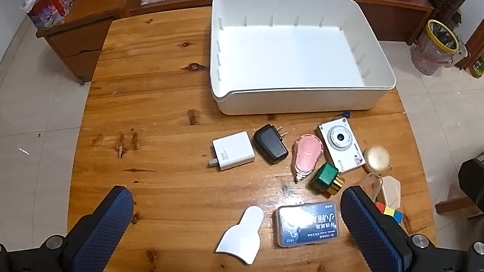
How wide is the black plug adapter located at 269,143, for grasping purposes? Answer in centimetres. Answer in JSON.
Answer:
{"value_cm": 3.9}
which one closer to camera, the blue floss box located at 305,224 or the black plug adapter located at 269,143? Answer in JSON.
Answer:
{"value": "blue floss box"}
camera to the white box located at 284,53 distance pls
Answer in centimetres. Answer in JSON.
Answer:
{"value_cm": 48.6}
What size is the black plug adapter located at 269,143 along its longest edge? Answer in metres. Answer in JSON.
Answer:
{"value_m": 0.058}
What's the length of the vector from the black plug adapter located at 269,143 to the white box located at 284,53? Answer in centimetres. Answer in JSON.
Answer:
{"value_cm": 20.8}
